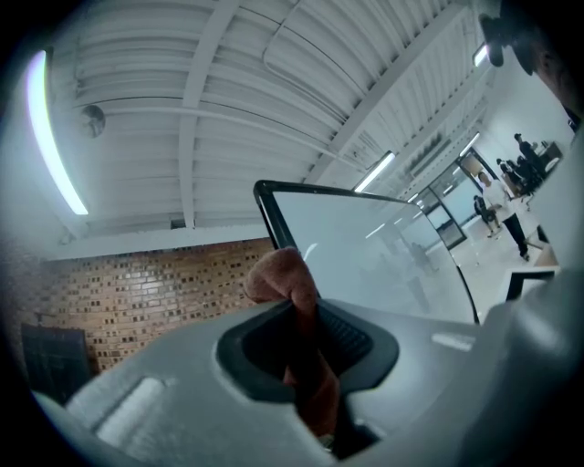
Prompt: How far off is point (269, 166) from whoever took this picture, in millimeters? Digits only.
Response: 1427

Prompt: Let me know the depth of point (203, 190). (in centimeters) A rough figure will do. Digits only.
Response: 127

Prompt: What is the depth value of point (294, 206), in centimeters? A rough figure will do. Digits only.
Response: 17

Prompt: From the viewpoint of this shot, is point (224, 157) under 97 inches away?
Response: yes

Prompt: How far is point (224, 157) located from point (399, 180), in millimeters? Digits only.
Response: 4022

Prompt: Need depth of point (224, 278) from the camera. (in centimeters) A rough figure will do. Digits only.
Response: 127

